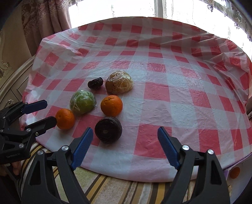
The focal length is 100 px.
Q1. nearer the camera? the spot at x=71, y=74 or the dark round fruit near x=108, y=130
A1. the dark round fruit near x=108, y=130

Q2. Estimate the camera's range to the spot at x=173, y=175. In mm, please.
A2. ~96 mm

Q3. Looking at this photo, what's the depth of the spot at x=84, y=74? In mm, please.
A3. ~282 mm

